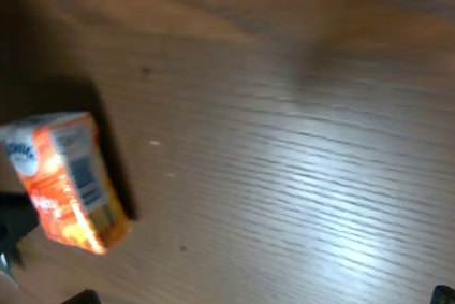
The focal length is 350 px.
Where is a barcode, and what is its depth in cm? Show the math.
Location: (83, 173)
Opposite edges: (78, 158), (94, 203)
Span in the image = √((94 - 78)² + (203 - 158)²) = 48 px
Real span ≈ 2.4 cm
Distance = focal length × real span / span in the image = 350 × 2.4 / 48 = 17.5 cm
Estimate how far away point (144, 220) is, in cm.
20.7
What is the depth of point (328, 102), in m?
0.130
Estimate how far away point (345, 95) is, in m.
0.127
